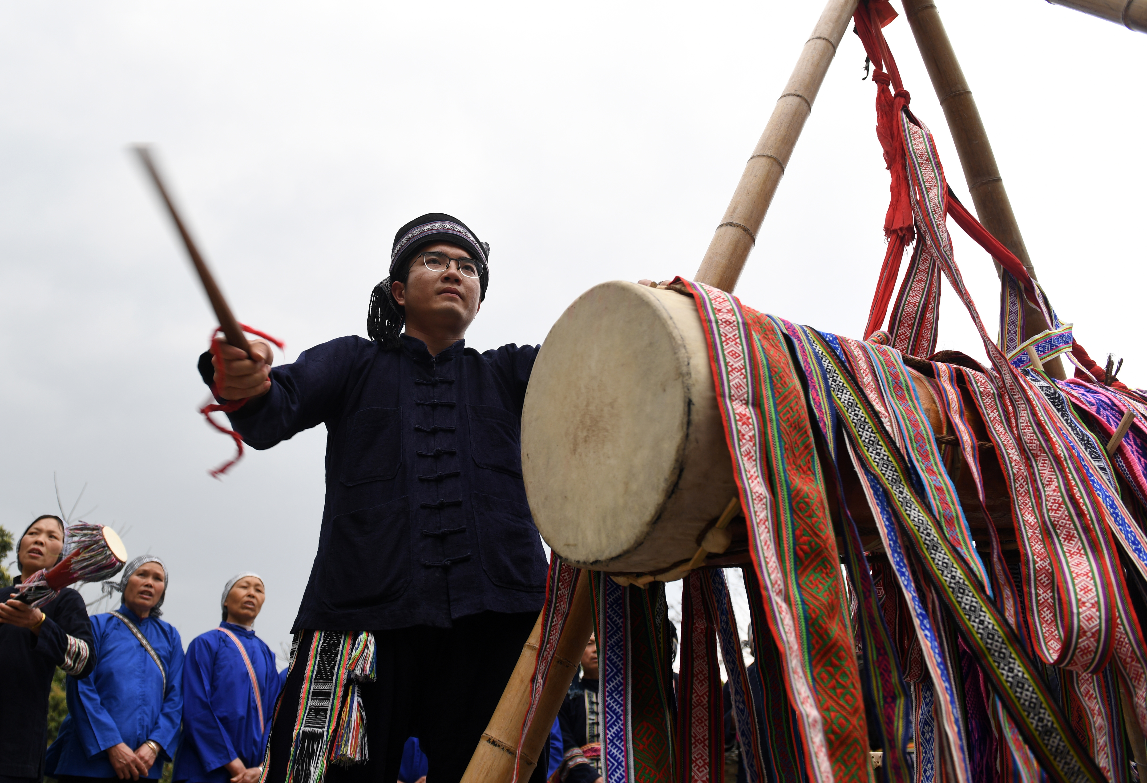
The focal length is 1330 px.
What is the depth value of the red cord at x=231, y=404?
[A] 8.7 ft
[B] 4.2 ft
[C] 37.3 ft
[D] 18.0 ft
A
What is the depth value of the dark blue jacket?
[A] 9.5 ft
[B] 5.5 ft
A
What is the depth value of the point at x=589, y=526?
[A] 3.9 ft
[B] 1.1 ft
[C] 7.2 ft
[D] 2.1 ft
C
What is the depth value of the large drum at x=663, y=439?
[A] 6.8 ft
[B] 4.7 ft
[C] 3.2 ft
A
